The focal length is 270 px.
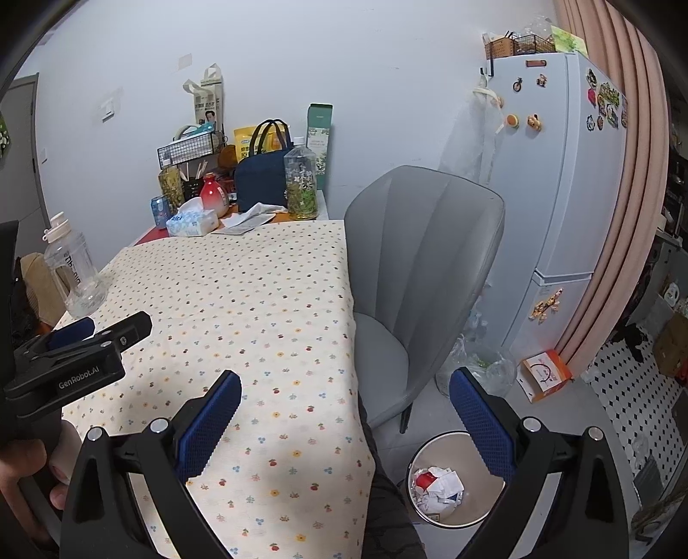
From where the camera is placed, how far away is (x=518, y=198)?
0.816 metres

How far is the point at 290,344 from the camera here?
1.106 ft

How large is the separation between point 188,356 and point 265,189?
570 millimetres

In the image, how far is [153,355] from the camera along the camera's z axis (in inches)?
12.08

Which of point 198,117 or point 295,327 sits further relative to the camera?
point 198,117

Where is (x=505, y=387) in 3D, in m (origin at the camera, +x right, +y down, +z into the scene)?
(0.626, 0.358, 0.843)

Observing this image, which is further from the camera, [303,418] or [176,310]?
[176,310]

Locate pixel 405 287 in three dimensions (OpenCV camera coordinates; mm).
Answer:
(168, -20, 704)

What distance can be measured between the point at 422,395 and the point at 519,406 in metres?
0.491

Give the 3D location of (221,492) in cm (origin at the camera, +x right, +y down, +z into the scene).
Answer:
(-11.5, 18.5, 17.6)

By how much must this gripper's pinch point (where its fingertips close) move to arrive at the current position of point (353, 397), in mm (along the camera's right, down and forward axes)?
(10, 82, 159)

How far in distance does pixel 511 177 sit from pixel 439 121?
390mm

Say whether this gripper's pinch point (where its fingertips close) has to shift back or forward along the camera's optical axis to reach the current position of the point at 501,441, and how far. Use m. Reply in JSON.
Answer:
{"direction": "back", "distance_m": 0.065}

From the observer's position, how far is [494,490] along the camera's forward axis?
40.8 cm

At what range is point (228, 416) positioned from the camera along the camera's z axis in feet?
0.306

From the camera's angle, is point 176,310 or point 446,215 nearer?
point 176,310

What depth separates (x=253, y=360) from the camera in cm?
31.4

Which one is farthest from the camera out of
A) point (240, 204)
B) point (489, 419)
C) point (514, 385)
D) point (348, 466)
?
point (514, 385)

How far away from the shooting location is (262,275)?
0.473 metres

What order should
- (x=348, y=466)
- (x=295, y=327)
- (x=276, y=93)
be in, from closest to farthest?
(x=348, y=466)
(x=295, y=327)
(x=276, y=93)

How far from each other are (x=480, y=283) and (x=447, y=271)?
0.377 ft

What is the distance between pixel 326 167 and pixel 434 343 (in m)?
0.819

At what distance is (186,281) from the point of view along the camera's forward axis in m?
0.455

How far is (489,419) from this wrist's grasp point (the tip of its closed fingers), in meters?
0.074

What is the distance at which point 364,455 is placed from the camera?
241mm

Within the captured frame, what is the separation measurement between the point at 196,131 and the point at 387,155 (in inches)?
31.13

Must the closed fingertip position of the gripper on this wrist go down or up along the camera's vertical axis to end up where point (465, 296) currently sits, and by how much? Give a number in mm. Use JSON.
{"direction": "up", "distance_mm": 34}
